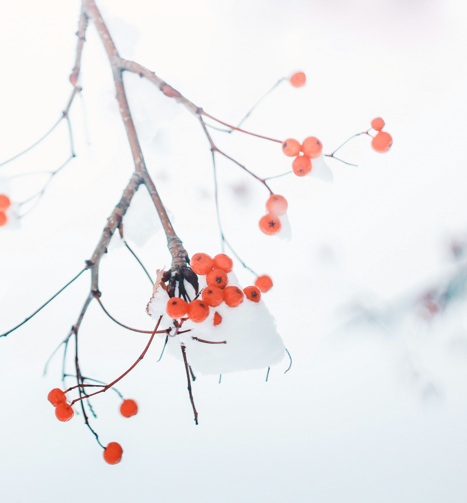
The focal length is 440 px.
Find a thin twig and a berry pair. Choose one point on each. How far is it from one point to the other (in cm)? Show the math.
Thin twig: pixel (126, 371), depth ≈ 14.4 cm
Berry pair: pixel (308, 153), depth ≈ 19.5 cm
Offset across the image ≈ 10.7 cm
Depth offset = 19.5 - 14.4 = 5.1 cm
Distance = √(offset across the image² + depth offset²) = √(10.7² + 5.1²) = 11.9 cm
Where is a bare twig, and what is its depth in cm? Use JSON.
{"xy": [189, 382], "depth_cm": 16.1}
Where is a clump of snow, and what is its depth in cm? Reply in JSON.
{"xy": [232, 329], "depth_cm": 18.5}
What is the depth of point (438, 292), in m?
0.258
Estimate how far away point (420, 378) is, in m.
0.245
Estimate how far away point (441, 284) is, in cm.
26.0
